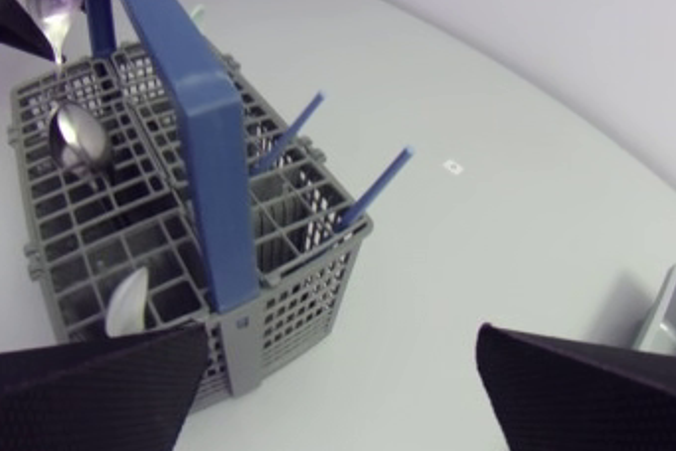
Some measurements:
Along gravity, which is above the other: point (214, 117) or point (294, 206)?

Point (214, 117) is higher.

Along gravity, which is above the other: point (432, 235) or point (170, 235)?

Point (170, 235) is higher.

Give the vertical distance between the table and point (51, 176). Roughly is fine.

Its height is 12 centimetres.

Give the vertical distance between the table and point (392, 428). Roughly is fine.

Its height is 0 centimetres.

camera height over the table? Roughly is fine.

It's 28 centimetres up.

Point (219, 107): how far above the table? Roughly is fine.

Its height is 21 centimetres.

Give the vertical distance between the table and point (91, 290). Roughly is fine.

It's 11 centimetres up.

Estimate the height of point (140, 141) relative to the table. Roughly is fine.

It's 12 centimetres up.

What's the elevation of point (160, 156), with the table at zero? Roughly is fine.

It's 12 centimetres up.

